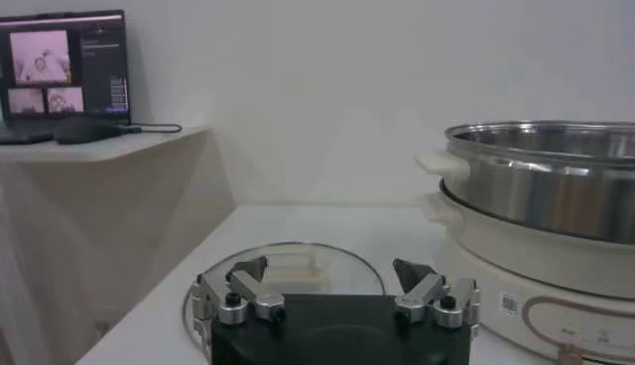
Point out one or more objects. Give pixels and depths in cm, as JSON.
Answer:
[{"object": "cover", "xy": [282, 273], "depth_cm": 45.4}]

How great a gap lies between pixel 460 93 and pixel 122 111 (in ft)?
2.497

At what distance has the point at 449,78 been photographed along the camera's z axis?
688 mm

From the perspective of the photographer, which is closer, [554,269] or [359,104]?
[554,269]

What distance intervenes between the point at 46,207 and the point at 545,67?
1304 millimetres

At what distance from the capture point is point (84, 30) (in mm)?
733

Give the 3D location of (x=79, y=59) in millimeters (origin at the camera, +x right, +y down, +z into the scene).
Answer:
(-552, -288, 746)

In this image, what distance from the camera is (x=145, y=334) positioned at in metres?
0.422

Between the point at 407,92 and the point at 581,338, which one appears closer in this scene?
the point at 581,338

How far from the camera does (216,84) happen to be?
29.82 inches

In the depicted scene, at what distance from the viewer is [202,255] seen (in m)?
0.599

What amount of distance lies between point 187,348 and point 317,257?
24.3 centimetres

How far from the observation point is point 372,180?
0.766 metres

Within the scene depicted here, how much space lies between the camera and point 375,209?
2.460ft

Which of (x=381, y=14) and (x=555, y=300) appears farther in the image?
(x=381, y=14)

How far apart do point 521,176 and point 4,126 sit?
3.204 feet

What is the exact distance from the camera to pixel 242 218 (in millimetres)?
739

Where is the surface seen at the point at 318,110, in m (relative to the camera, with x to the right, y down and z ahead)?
(0.000, -0.166, 0.742)
